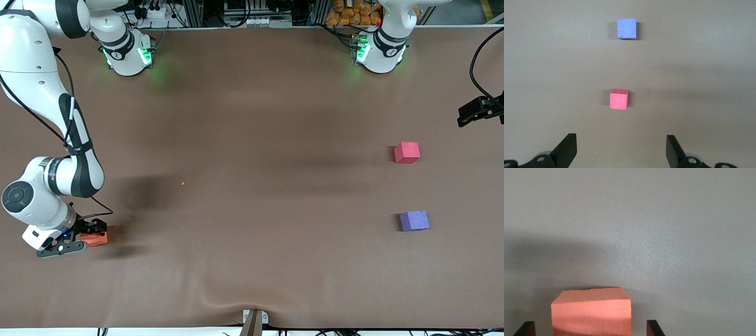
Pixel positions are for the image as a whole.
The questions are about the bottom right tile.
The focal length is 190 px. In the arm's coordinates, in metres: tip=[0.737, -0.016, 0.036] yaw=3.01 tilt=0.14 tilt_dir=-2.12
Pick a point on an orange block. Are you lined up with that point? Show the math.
Orange block: pixel (592, 329)
Going straight down, the gripper lands at: (591, 326)
Offset right in the picture ≈ 0.001 m
Offset up in the picture ≈ 0.008 m
Picture right, in the arm's axes = (cos(yaw), sin(yaw)) = (cos(3.01), sin(3.01)) = (-0.991, 0.131)
Picture up, in the arm's axes = (-sin(yaw), cos(yaw)) = (-0.131, -0.991)
Move = offset right * picture right + offset up * picture up = 0.001 * (-0.991, 0.131) + 0.008 * (-0.131, -0.991) = (-0.002, -0.008) m
Goal = tip + move = (0.737, -0.016) + (-0.002, -0.008) = (0.735, -0.024) m
Length of the move = sqrt((-0.002)^2 + (-0.008)^2) = 0.008 m
Lined up (within 0.02 m)? 0.008 < 0.02, so yes
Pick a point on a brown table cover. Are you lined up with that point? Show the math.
Brown table cover: pixel (603, 203)
Going straight down, the gripper lands at: (591, 326)
Offset right in the picture ≈ 0.013 m
Offset up in the picture ≈ 0.117 m
Picture right, in the arm's axes = (cos(yaw), sin(yaw)) = (cos(3.01), sin(3.01)) = (-0.991, 0.131)
Picture up, in the arm's axes = (-sin(yaw), cos(yaw)) = (-0.131, -0.991)
Move = offset right * picture right + offset up * picture up = 0.013 * (-0.991, 0.131) + 0.117 * (-0.131, -0.991) = (-0.028, -0.114) m
Goal = tip + move = (0.737, -0.016) + (-0.028, -0.114) = (0.709, -0.130) m
Length of the move = sqrt((-0.028)^2 + (-0.114)^2) = 0.117 m
Lined up (within 0.02 m)? 0.117 >= 0.02, so no
